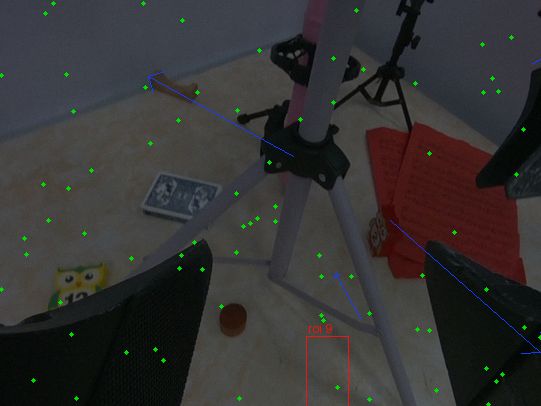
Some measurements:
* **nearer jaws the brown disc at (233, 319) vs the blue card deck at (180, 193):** the brown disc
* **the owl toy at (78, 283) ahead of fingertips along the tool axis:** 10 cm
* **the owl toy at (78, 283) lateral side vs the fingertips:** left
